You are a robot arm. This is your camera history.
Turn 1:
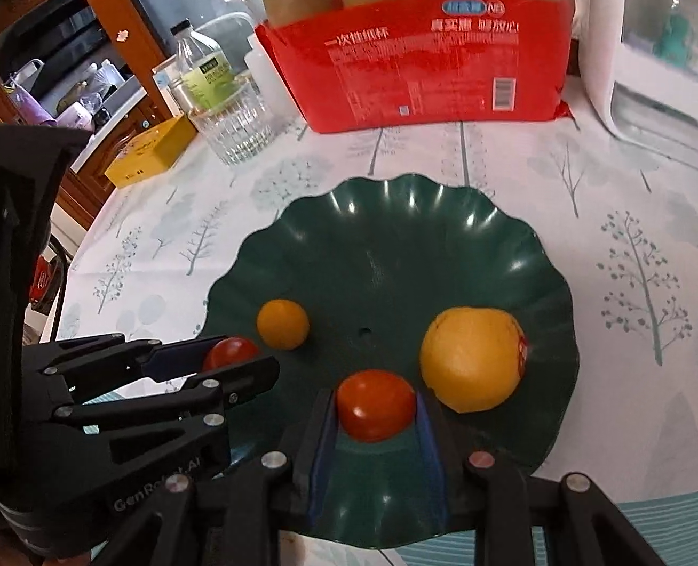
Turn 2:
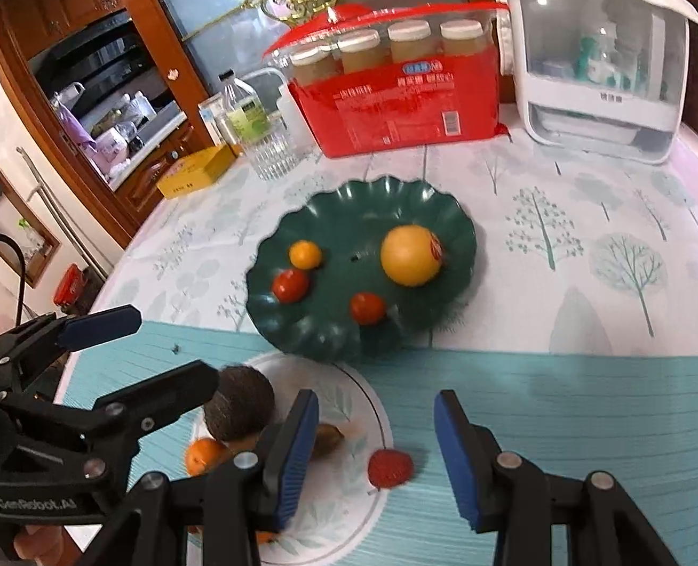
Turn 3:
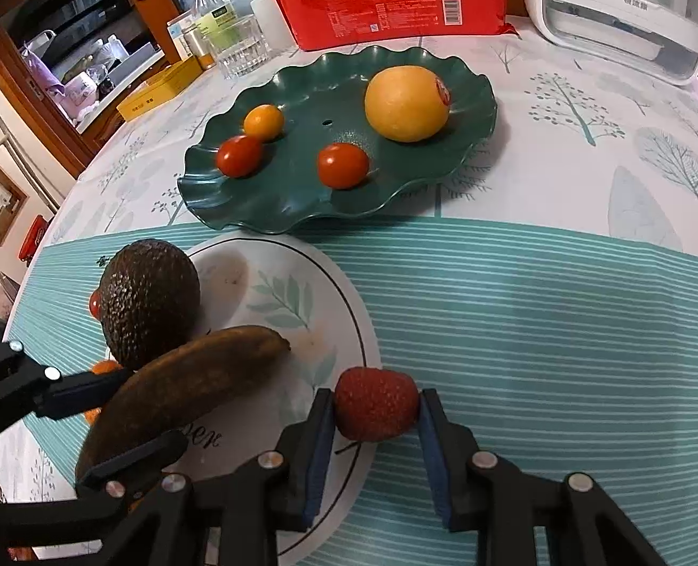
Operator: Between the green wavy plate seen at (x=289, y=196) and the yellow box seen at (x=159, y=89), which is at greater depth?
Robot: the yellow box
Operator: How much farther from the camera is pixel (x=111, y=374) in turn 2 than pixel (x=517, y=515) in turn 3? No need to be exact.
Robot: 33 centimetres
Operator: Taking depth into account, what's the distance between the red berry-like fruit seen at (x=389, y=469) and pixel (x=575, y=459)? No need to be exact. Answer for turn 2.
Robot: 14 centimetres
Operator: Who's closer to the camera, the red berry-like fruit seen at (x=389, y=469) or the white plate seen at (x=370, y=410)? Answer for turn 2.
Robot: the red berry-like fruit
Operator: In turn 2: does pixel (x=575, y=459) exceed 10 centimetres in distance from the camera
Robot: yes
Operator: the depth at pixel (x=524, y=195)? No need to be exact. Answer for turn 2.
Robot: 33 centimetres
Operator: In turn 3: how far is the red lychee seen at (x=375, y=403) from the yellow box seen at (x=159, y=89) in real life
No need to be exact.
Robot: 64 centimetres
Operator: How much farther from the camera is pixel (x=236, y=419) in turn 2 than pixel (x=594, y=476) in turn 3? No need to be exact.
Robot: 14 centimetres
